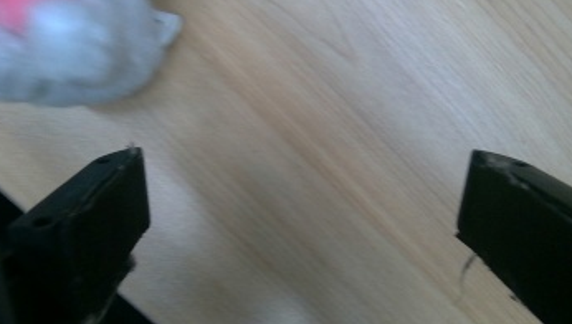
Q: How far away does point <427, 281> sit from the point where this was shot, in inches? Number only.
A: 6.2
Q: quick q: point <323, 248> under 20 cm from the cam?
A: Yes.
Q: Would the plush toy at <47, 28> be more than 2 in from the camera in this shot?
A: Yes.
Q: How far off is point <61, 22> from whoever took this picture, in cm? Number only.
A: 8.9
